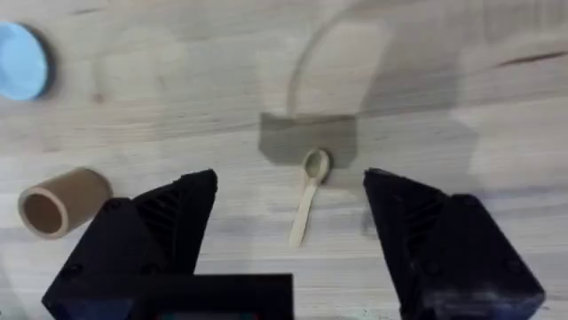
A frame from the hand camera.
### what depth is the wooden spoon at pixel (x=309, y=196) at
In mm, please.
That's 326 millimeters.

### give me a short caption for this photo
gripper above a small spoon

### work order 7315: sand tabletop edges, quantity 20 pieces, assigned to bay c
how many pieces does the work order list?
20 pieces

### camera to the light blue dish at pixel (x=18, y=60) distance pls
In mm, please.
343 millimeters from the camera.

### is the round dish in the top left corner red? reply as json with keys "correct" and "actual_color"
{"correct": false, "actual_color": "light blue"}

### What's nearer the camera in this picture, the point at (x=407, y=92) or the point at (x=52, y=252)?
Closer: the point at (x=407, y=92)

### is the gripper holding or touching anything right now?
no, its jaws are open and not holding anything.

